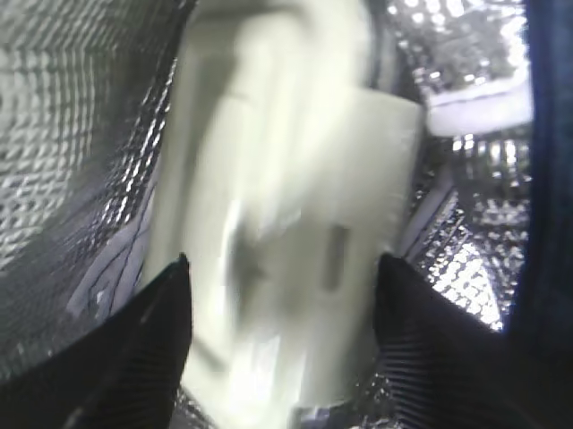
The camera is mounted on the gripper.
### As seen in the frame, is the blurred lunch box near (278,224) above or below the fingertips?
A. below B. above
B

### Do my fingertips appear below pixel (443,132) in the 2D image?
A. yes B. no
A

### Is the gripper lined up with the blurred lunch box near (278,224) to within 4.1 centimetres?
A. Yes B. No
A

